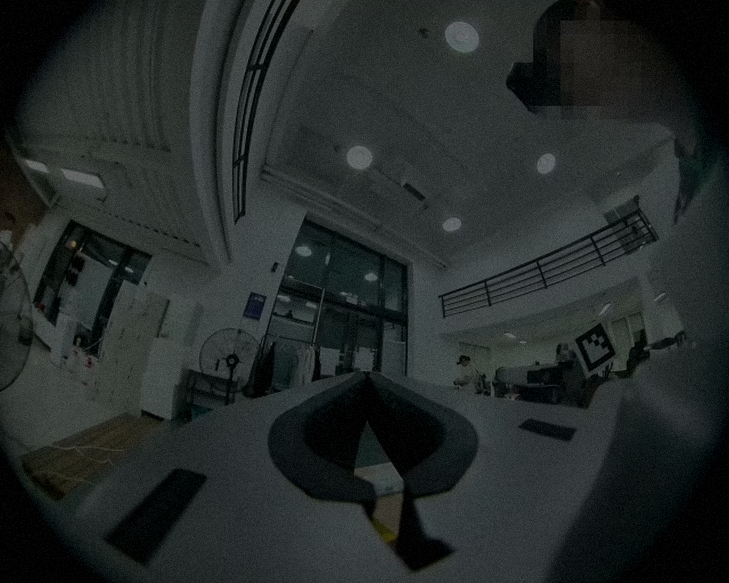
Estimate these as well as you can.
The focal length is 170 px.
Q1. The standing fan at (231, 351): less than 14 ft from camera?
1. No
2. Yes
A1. 2

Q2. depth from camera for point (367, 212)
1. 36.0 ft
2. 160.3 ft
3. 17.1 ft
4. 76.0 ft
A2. 3

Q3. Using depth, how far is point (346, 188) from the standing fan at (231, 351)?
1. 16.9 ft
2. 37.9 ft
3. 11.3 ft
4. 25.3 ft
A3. 1

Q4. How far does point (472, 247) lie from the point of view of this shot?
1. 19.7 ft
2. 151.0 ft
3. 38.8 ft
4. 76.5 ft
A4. 1

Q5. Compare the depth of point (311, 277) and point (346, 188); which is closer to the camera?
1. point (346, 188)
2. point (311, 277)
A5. 2

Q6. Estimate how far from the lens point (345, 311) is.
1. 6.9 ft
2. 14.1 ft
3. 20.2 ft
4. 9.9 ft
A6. 2

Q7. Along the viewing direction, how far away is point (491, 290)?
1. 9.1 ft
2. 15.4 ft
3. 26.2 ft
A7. 2

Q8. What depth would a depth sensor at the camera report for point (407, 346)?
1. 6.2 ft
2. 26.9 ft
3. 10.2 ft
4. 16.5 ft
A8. 4

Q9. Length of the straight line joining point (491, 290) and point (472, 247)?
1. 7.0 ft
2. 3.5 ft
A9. 1

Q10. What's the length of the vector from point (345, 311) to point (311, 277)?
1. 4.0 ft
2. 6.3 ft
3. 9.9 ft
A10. 1

